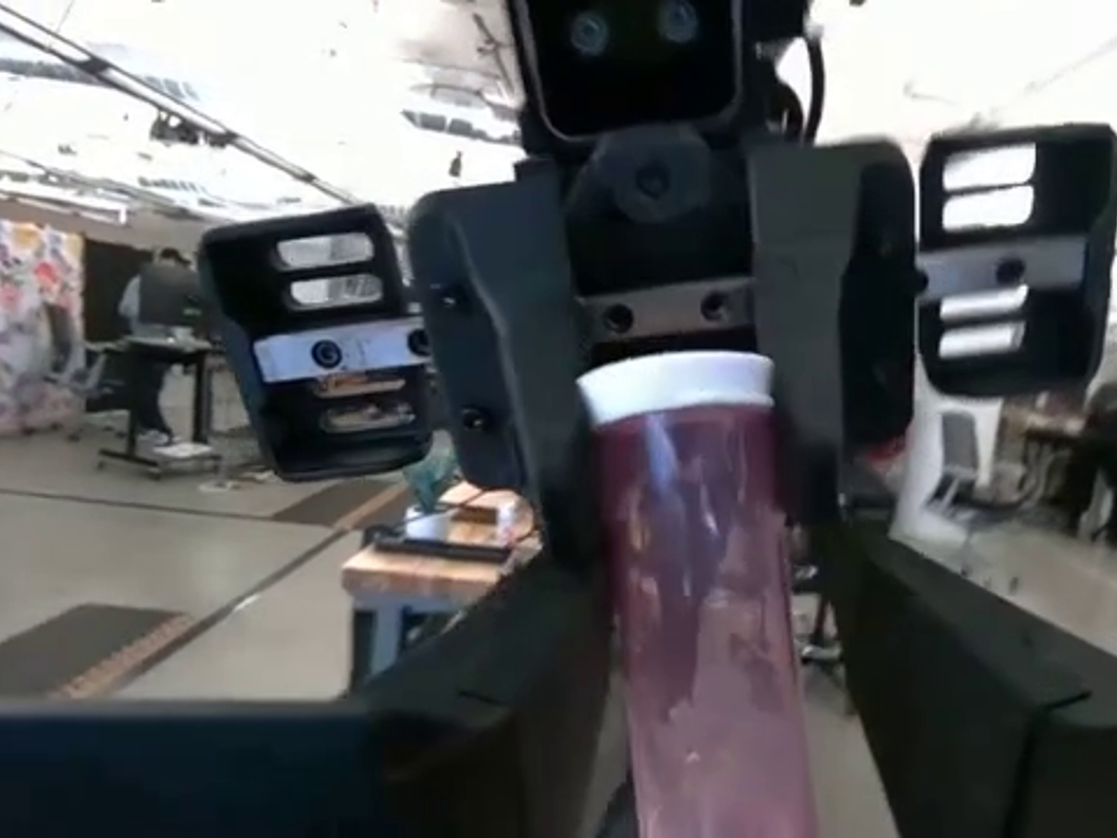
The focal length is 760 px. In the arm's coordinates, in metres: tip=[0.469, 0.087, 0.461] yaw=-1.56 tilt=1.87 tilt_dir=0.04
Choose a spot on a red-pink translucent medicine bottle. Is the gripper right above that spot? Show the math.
Red-pink translucent medicine bottle: at (680, 406)
Spot straight below the gripper: (737, 556)
Offset right in the image ≈ -0.011 m
Offset up in the image ≈ -0.003 m
Image right, in the arm's axes = (cos(yaw), sin(yaw)) = (cos(-1.56), sin(-1.56)) = (0.011, -1.000)
Image up, in the arm's axes = (-sin(yaw), cos(yaw)) = (1.000, 0.011)
Move = offset right × image right + offset up × image up = -0.011 × (0.011, -1.000) + (-0.003) × (1.000, 0.011) = (-0.003, 0.011) m
Target = tip + move = (0.469, 0.087) + (-0.003, 0.011) = (0.466, 0.098) m
Distance to move = √((-0.003)² + 0.011²) = 0.011 m
Lined up (within 0.02 m)? 0.011 < 0.02, so yes
